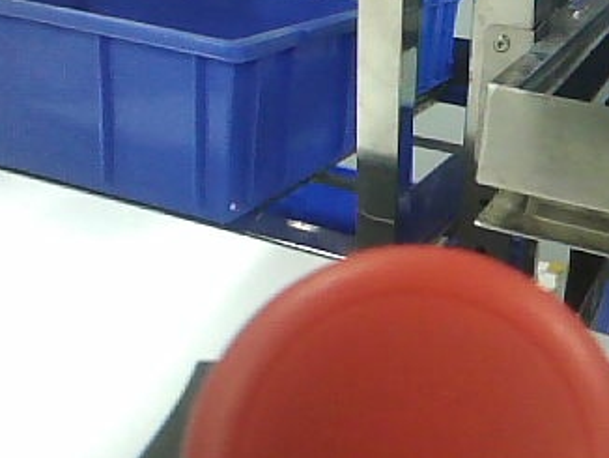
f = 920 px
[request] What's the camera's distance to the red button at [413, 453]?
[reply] 0.084 m.
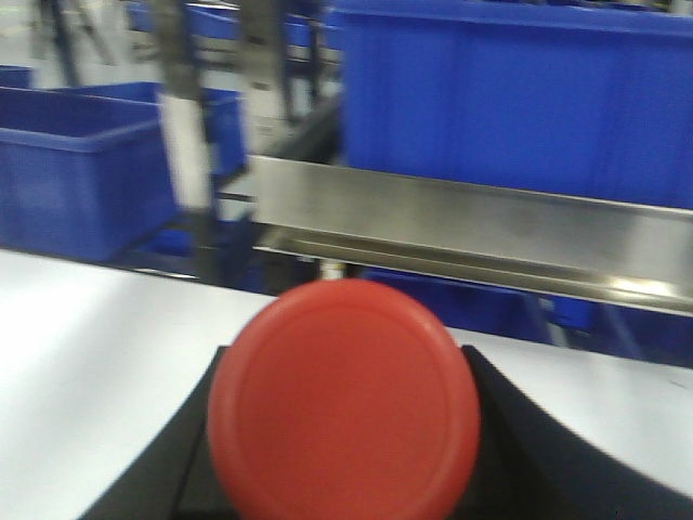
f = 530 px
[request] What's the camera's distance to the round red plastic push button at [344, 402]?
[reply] 0.083 m.
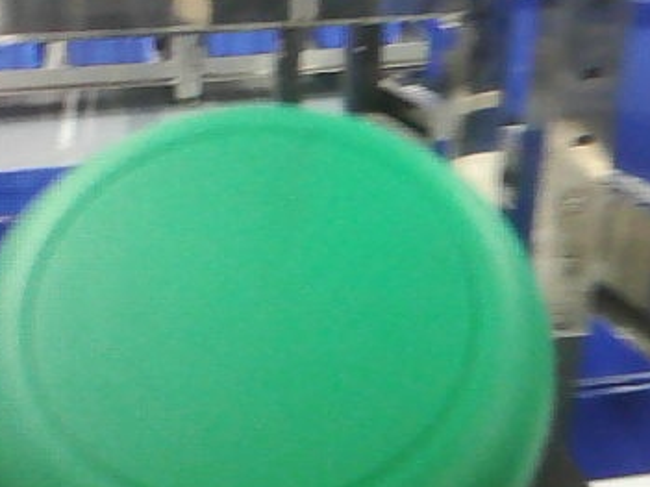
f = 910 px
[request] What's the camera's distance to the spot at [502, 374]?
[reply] 0.072 m.
